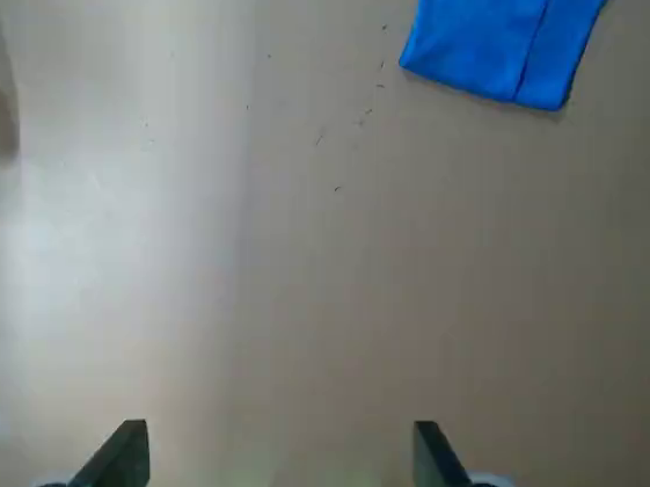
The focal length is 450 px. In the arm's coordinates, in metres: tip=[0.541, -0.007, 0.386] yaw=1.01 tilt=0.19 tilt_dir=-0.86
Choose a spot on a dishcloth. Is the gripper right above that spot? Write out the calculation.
Dishcloth: pixel (506, 40)
Where the gripper would land: (320, 218)
Gap right in the image ≈ 0.185 m
Gap up in the image ≈ 0.183 m
Image right, in the arm's axes = (cos(yaw), sin(yaw)) = (cos(1.01), sin(1.01)) = (0.532, 0.847)
Image up, in the arm's axes = (-sin(yaw), cos(yaw)) = (-0.847, 0.532)
Move = gap right · image right + gap up · image up = 0.185 · (0.532, 0.847) + 0.183 · (-0.847, 0.532) = (-0.057, 0.254) m
Goal = tip + move = (0.541, -0.007) + (-0.057, 0.254) = (0.484, 0.247) m
Length of the move = √((-0.057)² + 0.254²) = 0.260 m
Lined up (within 0.02 m)? 0.260 ≥ 0.02, so no
